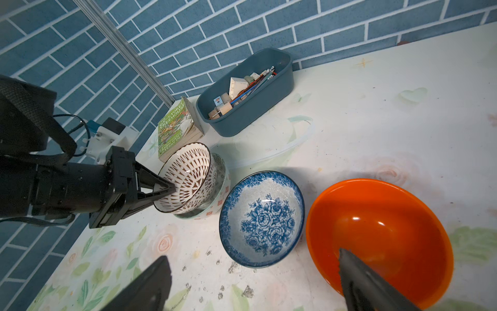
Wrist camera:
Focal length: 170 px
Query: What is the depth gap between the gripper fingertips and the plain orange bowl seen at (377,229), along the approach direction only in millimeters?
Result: 84
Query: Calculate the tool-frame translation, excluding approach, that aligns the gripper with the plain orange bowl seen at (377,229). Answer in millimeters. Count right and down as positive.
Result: (+142, +65)
